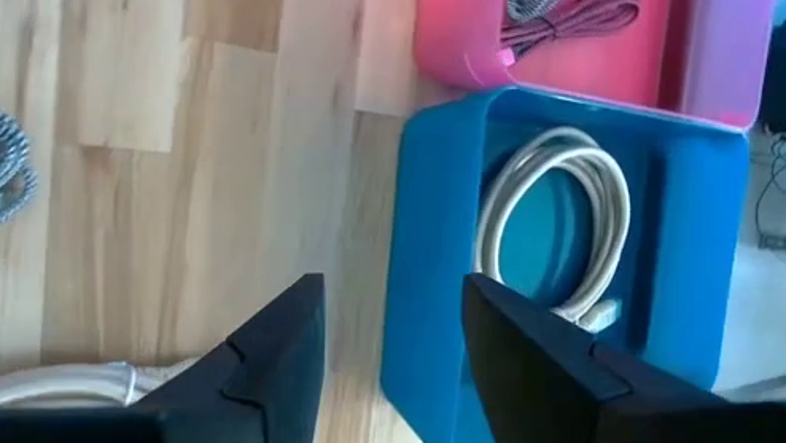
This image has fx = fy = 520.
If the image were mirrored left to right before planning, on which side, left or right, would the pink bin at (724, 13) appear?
left
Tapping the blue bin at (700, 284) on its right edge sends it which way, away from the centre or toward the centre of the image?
toward the centre
